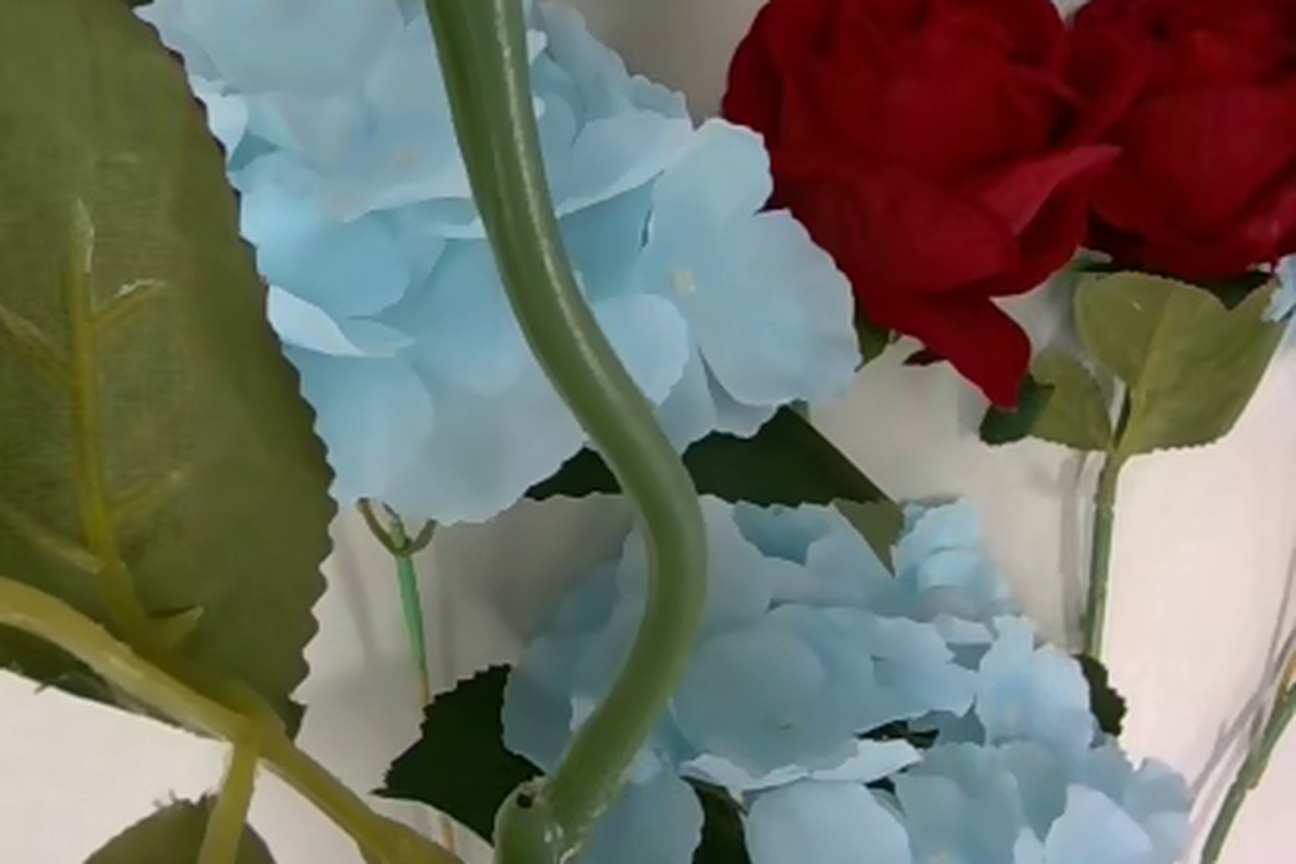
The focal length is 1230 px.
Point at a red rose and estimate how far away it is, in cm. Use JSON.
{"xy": [943, 148], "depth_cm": 22.9}
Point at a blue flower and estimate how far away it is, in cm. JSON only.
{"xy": [687, 255], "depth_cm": 20.1}
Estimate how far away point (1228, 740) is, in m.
0.439
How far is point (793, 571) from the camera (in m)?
0.275
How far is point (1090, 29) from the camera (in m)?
0.253
